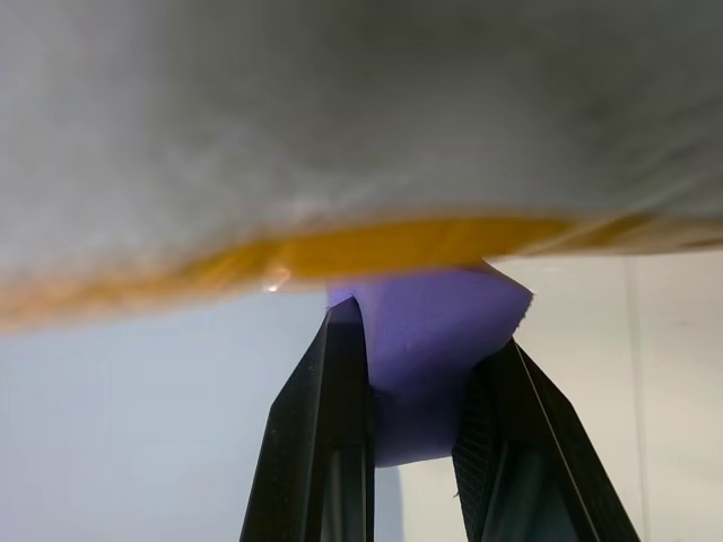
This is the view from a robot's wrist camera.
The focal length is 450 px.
<question>Measure point (x=536, y=426) to point (x=298, y=424), straight line.
1) 16 mm
2) 33 mm</question>
<answer>2</answer>
<question>how far away is point (x=260, y=469) from the camera in this shot
1) 6 mm
2) 14 mm
3) 29 mm
4) 61 mm</question>
<answer>4</answer>
<question>What's the camera depth reading for point (x=498, y=515)?
1) 67 mm
2) 32 mm
3) 142 mm
4) 15 mm</question>
<answer>1</answer>
<question>Camera distance of point (x=298, y=424)?
1) 31 mm
2) 16 mm
3) 120 mm
4) 61 mm</question>
<answer>4</answer>
<question>How far from the camera would you say point (x=536, y=401) is?
1) 105 mm
2) 64 mm</question>
<answer>2</answer>
<question>Please tell me the depth of point (x=536, y=426) as seen from the camera.
1) 63 mm
2) 31 mm</question>
<answer>1</answer>
<question>Give me the direct distance from point (x=498, y=515) to point (x=260, y=469).
1) 36 mm
2) 77 mm
3) 162 mm
4) 340 mm</question>
<answer>1</answer>
<question>How far does point (x=435, y=435) lie from the point of view of this shot?
1) 75 mm
2) 739 mm
3) 345 mm
4) 161 mm</question>
<answer>1</answer>
